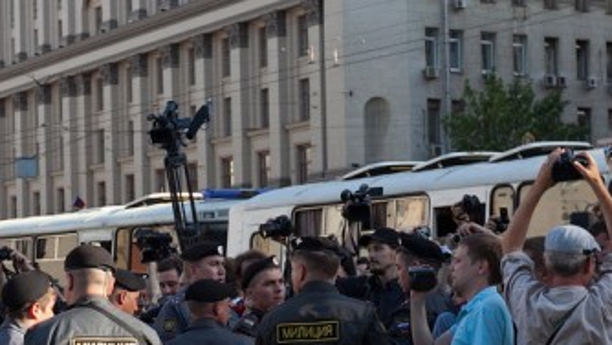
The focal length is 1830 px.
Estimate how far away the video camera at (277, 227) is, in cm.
1167.2
